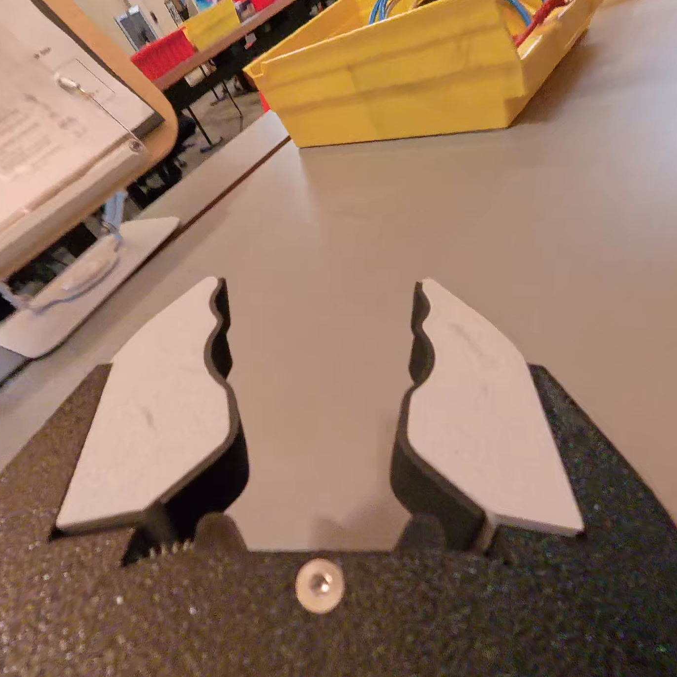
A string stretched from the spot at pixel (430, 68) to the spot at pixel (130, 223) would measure 17.5 inches.
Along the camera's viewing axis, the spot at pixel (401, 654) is 1.8 inches out.
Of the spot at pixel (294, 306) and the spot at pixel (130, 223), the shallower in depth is the spot at pixel (294, 306).
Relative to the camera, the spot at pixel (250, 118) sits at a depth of 144.3 inches.
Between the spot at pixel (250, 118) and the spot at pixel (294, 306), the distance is 160.7 inches.
